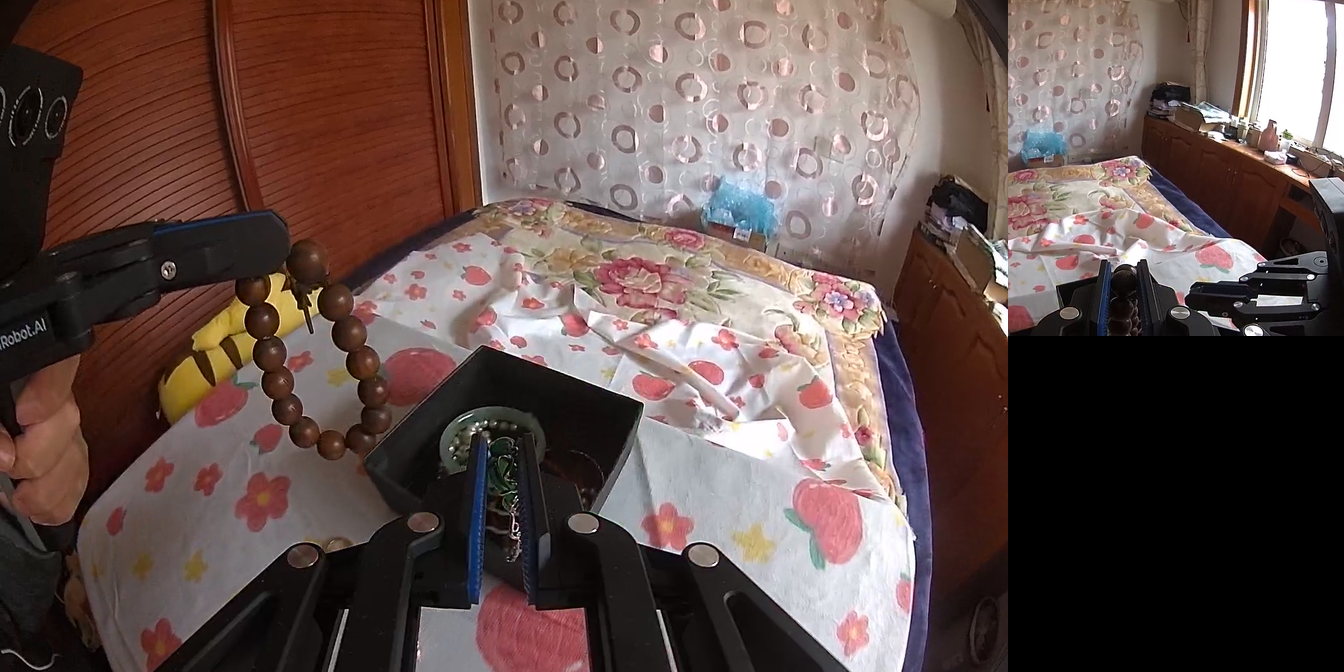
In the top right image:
How far away does the surface at (1023, 57) sit from the point where this was shot? (in m) A rough figure will do. Answer in a sentence.
=> From where the picture was taken, the surface at (1023, 57) is about 1.5 meters away.
Who is nearer to the camera, the surface at (1051, 166) or the bed at (1054, 223)? Answer in a sentence.
=> Of the bed at (1054, 223) and the surface at (1051, 166), the one nearer the lens is the bed at (1054, 223).
How far apart, point to point, are the bed at (1054, 223) and the surface at (1282, 35)? (in m) A rough figure will do. Answer in a sentence.
=> The segment joining the bed at (1054, 223) and the surface at (1282, 35) has a length of 2.1 meters.
camera to the surface at (1277, 240) distance pls
(in m) A rough figure will do. Answer in a sentence.
=> The surface at (1277, 240) has a depth from the camera of 1.5 meters.
Work out how far the surface at (1282, 35) is from the camera's viewpoint. (in m) A rough figure will do. Answer in a sentence.
=> Looking through the camera, the surface at (1282, 35) is about 1.7 meters away.
If I'm looking through this camera, how far away is the surface at (1050, 59)? (in m) A rough figure will do. Answer in a sentence.
=> The surface at (1050, 59) has a depth from the camera of 1.6 meters.
Which of the two, the surface at (1261, 191) or the surface at (1188, 161), is further from the camera? Answer in a sentence.
=> Comparing how far the surface at (1261, 191) and the surface at (1188, 161) are from the camera, the farther is the surface at (1188, 161).
